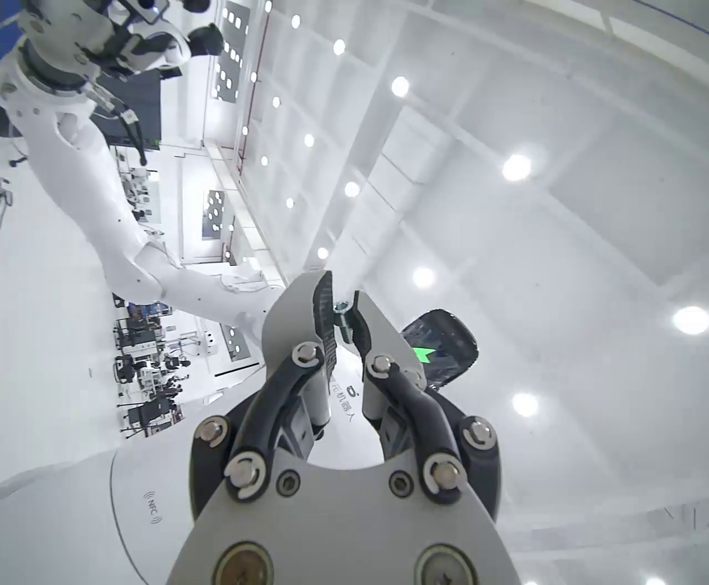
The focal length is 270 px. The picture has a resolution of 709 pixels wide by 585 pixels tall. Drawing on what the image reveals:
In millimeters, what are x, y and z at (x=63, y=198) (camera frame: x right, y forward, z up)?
(-399, 349, 142)

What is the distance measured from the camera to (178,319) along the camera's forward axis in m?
5.572

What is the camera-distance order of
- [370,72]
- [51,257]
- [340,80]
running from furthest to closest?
[340,80] > [370,72] > [51,257]

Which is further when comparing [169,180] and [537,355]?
[169,180]

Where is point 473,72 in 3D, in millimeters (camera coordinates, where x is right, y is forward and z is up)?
(1746, 3371, 3031)

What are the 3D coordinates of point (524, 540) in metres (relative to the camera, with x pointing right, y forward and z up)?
(2.504, 3.337, -3.350)

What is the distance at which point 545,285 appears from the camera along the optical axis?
10.590 feet

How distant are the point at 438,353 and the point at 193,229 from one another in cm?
765.0

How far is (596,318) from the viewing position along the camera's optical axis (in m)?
2.854

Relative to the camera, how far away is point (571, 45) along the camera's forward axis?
8.505 feet

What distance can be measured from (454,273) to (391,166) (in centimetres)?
212.5

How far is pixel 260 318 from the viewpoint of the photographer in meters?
0.564

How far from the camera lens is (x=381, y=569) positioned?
0.047 meters

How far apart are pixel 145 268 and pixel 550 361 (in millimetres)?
4173

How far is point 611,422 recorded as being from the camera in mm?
2702

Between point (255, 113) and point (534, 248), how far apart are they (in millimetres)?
6970

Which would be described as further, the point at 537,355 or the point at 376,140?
the point at 376,140

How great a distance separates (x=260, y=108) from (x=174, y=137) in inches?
87.85

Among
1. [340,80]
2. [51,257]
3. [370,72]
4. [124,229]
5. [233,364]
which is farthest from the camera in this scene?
[233,364]

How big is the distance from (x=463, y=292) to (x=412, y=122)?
9.113 ft

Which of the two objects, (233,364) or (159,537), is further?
(233,364)

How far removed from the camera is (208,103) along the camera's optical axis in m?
6.104

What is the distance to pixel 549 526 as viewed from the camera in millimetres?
3095
